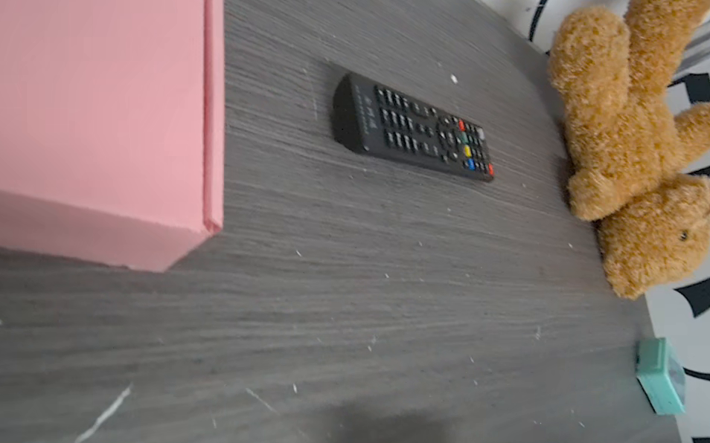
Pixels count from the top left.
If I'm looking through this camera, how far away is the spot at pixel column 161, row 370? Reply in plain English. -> From the lens, the spot at pixel column 161, row 370 is about 19 cm away.
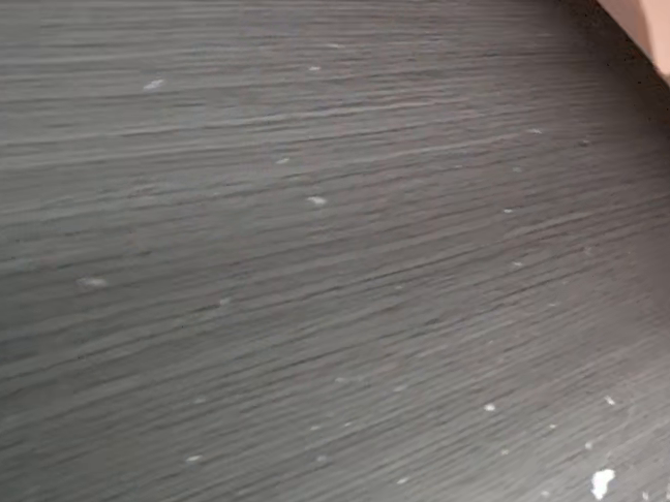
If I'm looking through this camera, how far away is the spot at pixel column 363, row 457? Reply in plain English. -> From the lens, the spot at pixel column 363, row 457 is about 21 cm away.
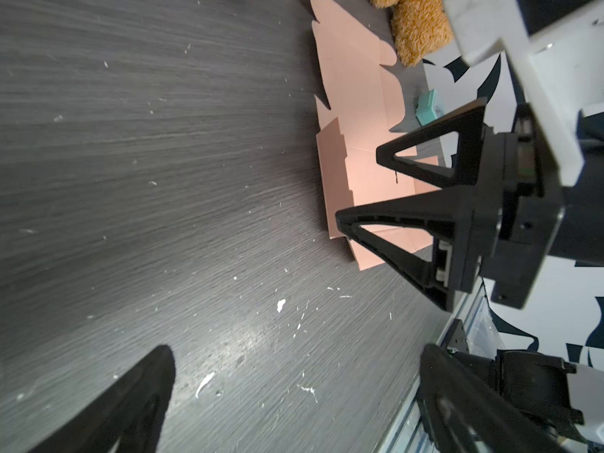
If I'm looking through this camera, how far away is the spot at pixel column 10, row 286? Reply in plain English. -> From the lens, the spot at pixel column 10, row 286 is about 11 cm away.
